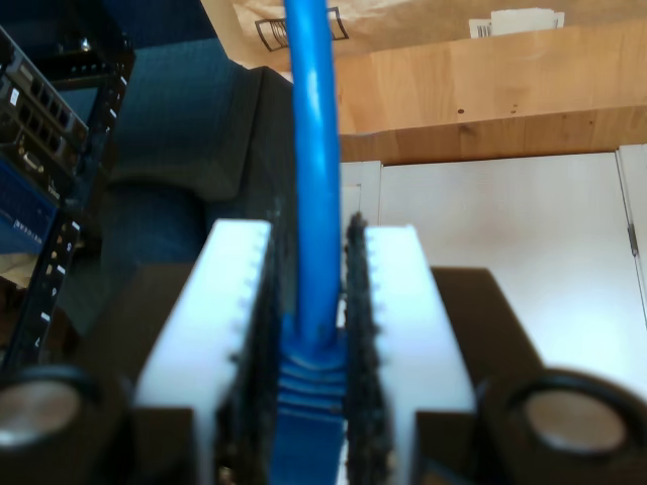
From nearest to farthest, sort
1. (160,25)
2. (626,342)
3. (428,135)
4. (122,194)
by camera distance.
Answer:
(160,25) → (122,194) → (626,342) → (428,135)

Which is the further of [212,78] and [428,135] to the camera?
[428,135]

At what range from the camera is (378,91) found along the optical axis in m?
0.748

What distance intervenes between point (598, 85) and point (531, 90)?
7.4 centimetres

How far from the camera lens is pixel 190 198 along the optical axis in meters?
1.234

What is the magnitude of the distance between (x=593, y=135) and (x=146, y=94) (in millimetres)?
1442

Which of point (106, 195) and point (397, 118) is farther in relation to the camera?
point (106, 195)

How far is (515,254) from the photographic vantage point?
6.286 feet

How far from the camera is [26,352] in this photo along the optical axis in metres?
0.495

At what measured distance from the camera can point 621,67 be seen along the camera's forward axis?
2.249 ft

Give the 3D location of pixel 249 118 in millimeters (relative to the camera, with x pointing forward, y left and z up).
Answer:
(1290, 171, 254)

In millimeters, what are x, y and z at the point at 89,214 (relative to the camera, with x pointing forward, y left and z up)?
(564, 220, 23)

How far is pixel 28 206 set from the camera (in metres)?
0.503

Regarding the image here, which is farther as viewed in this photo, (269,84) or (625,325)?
(625,325)

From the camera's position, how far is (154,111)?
1.227 meters

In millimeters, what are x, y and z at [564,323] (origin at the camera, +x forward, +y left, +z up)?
(1765, -665, -239)

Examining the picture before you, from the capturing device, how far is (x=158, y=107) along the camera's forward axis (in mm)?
1230

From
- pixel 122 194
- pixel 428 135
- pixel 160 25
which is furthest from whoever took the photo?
pixel 428 135

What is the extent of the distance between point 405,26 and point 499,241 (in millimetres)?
1501

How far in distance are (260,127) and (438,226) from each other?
881mm

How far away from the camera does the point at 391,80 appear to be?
28.69 inches

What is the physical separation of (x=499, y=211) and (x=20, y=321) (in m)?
1.718

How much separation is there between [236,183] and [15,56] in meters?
0.751
